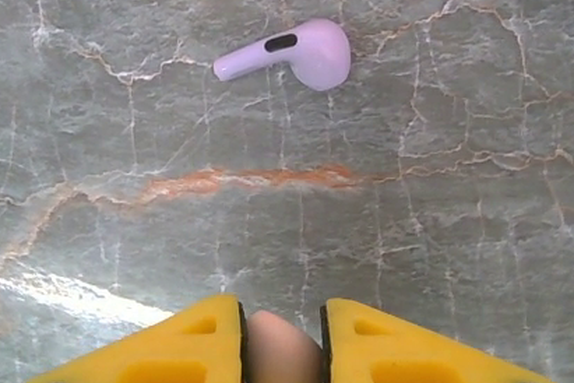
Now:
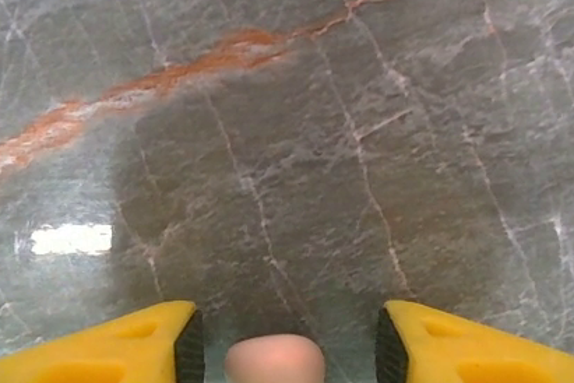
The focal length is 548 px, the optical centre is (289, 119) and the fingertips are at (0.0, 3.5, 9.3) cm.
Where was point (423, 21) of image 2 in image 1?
[441, 196]
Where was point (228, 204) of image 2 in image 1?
[286, 267]
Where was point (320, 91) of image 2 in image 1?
[368, 216]
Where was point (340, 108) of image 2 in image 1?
[376, 230]
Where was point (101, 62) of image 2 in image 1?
[246, 153]
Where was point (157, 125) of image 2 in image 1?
[263, 202]
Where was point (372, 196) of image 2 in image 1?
[378, 293]
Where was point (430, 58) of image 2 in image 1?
[439, 218]
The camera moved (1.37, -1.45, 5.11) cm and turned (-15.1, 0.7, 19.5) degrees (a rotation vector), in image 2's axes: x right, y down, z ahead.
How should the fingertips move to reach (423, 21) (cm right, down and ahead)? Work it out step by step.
Match in image 1: (441, 196)
Lens distortion: small
Without the rotation = (441, 196) rotated by (15.1, -0.7, -19.5) degrees = (428, -1)
Parallax in y = -1 - 21 = -22 px
Pixels from centre = -1 - 119 = -120 px
Depth = (focal length * move down - pixels from centre * move ahead) / parallax = (548 * (-1.45) - (-120) * 5.11) / (-22) = (-794.6 - (-613.2)) / (-22) = -181.4 / (-22) = 8.2 cm
Right of the camera = (x - centre x) * depth / focal length = (423 - 289) * 8.2 / 548 = 2.0 cm
Down from the camera = (y - centre y) * depth / focal length = (21 - 119) * 8.2 / 548 = -1.5 cm
Offset = (right, down, depth) - fingertips = (2.0, -1.5, 8.2) - (0.0, 3.5, 9.3) = (2.0, -5.0, -1.1) cm
If I closed now, would that point be between the fingertips? no
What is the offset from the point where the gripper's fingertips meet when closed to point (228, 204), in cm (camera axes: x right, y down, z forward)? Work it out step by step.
Match in image 1: (286, 267)
Lens distortion: small
Without the rotation = (286, 267) rotated by (15.1, -0.7, -19.5) degrees = (304, 116)
Parallax in y = 116 - 204 = -88 px
Pixels from centre = 116 - 119 = -3 px
Depth = (focal length * move down - pixels from centre * move ahead) / parallax = (548 * (-1.45) - (-3) * 5.11) / (-88) = (-794.6 - (-15.33)) / (-88) = -779.27 / (-88) = 8.9 cm
Right of the camera = (x - centre x) * depth / focal length = (228 - 289) * 8.9 / 548 = -1.0 cm
Down from the camera = (y - centre y) * depth / focal length = (204 - 119) * 8.9 / 548 = 1.4 cm
Offset = (right, down, depth) - fingertips = (-1.0, 1.4, 8.9) - (0.0, 3.5, 9.3) = (-1.0, -2.1, -0.4) cm
If I closed now, would that point be between the fingertips? no
